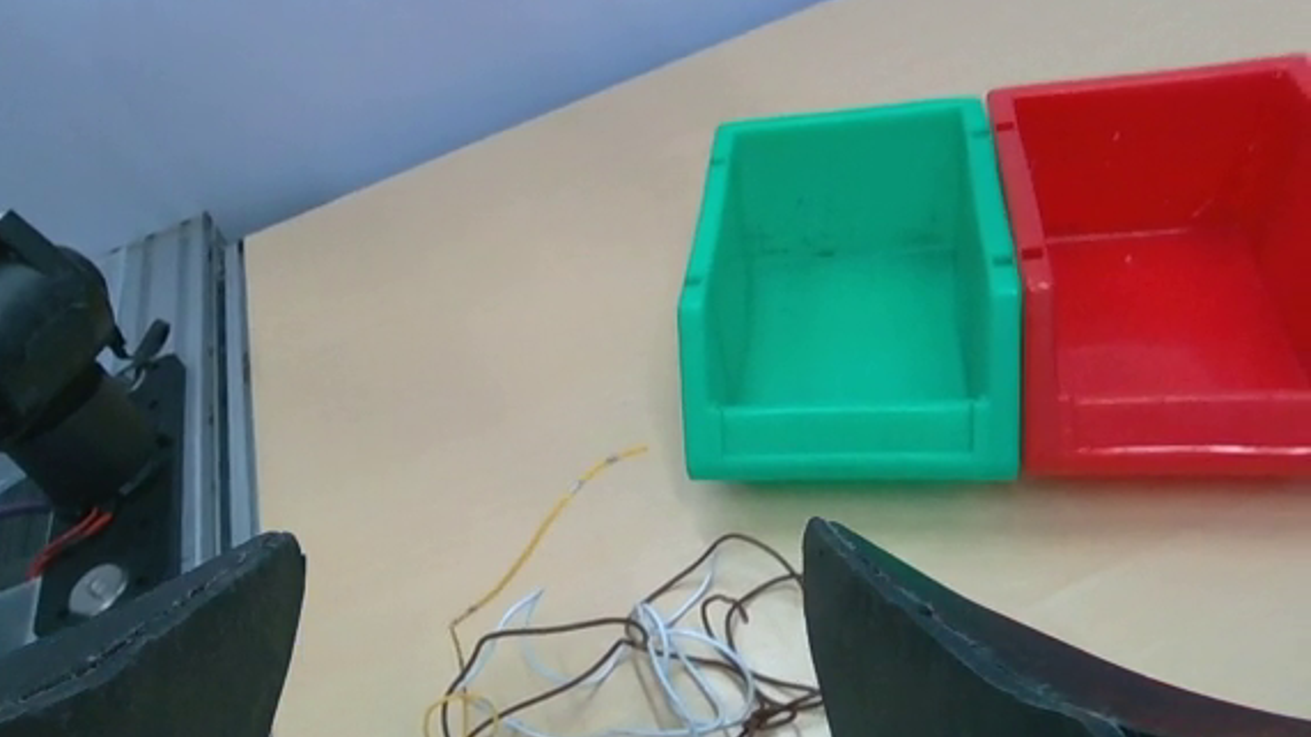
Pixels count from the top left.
<question>How wide does the hand have to open to take the green plastic bin located at <848, 304>, in inches?</question>
<answer>4.7 inches</answer>
<question>How far back from the lens is the red bin located at <1160, 184>, in inches?</question>
<answer>15.6 inches</answer>
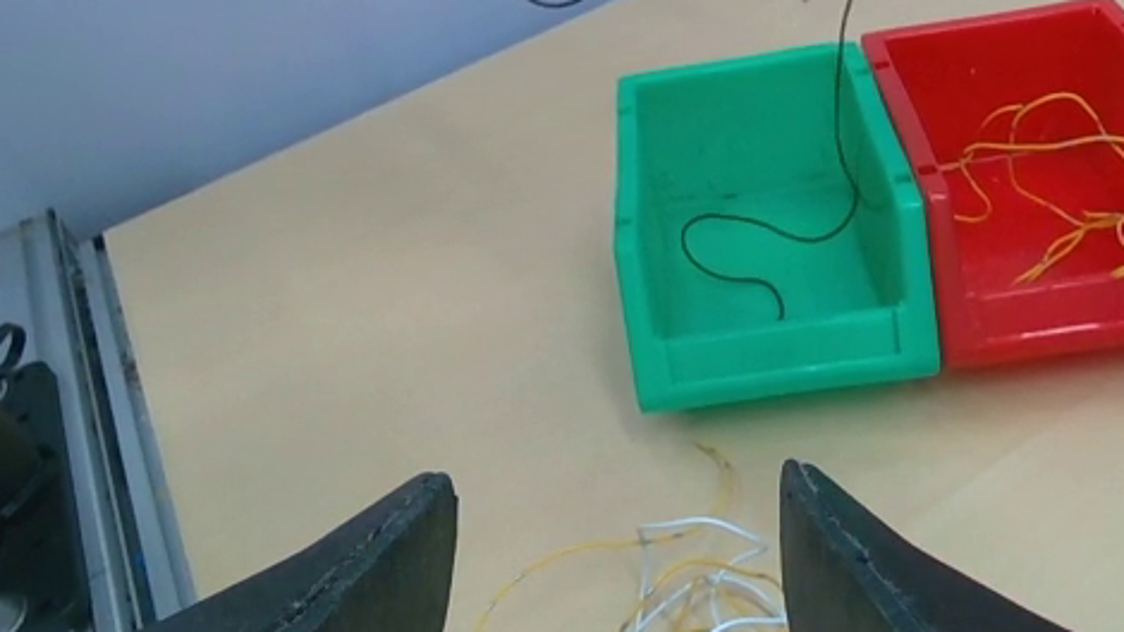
<question>How far back from the lens is the green plastic bin, in inches?</question>
<answer>18.9 inches</answer>
